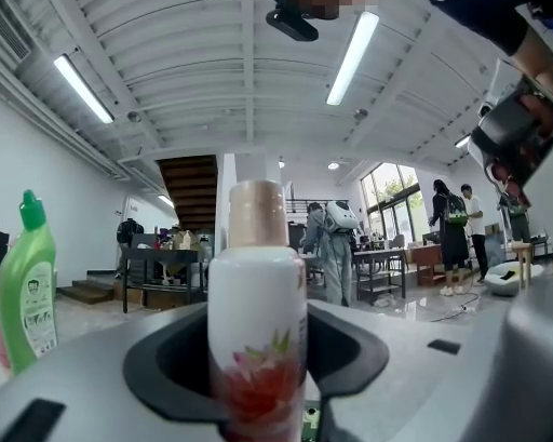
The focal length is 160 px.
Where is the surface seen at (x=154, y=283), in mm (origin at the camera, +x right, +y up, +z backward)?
(-1779, -938, -1924)

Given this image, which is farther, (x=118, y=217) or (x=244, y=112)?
(x=118, y=217)

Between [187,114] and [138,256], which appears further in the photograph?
[187,114]

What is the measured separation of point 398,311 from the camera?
5.587 ft

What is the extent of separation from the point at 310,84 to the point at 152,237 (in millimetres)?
3350

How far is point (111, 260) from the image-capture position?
105.57 inches

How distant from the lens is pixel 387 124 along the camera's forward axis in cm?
252.8

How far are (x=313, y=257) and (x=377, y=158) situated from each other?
8.759ft

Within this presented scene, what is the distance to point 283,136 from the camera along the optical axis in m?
2.878

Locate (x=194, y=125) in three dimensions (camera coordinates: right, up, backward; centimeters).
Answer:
(-135.5, 165.0, -234.7)

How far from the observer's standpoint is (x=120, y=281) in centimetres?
201.0

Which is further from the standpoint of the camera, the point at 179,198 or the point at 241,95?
the point at 179,198

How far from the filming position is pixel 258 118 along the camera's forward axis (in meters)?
2.420

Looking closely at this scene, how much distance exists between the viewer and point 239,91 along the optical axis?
1877 millimetres

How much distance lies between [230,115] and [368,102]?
2.190m

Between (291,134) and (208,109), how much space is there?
4.956 ft

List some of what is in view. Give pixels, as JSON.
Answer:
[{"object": "bottle", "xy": [256, 308]}]

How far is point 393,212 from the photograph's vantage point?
655.6cm
